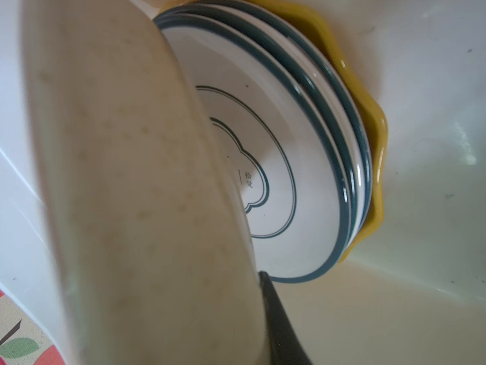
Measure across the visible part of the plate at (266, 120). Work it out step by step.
Real size ≈ 13.9 cm
Opposite edges: (219, 22), (324, 272)
Size in the image = √((324 − 219)² + (272 − 22)²) = 271 px
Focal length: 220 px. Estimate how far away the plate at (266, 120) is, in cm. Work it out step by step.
Depth = focal length × real size / size in the image = 220 × 13.9 / 271 = 11.3 cm
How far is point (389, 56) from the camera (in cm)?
10.1
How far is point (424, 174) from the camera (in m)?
0.115
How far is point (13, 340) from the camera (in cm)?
45.6
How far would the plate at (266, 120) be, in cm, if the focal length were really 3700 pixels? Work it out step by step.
Depth = focal length × real size / size in the image = 3700 × 13.9 / 271 = 189.8 cm
